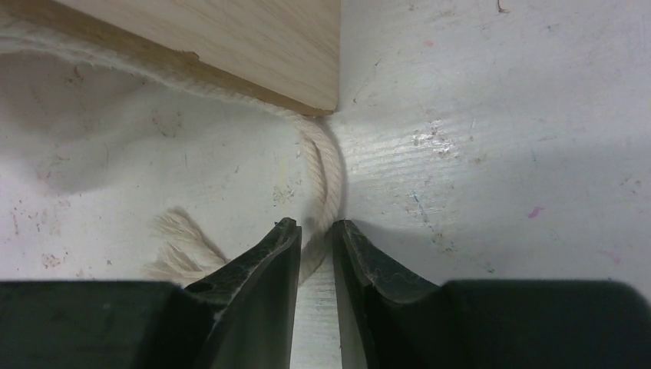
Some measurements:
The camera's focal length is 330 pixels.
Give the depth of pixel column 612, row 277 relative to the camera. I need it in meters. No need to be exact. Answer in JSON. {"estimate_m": 0.11}
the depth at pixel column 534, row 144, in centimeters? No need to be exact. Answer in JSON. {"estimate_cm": 12}
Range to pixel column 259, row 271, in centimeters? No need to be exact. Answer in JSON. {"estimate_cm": 8}
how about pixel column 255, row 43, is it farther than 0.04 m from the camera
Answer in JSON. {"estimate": true}
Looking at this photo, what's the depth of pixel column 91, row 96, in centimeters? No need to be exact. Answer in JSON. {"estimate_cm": 22}
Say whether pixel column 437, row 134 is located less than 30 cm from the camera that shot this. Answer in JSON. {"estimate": true}
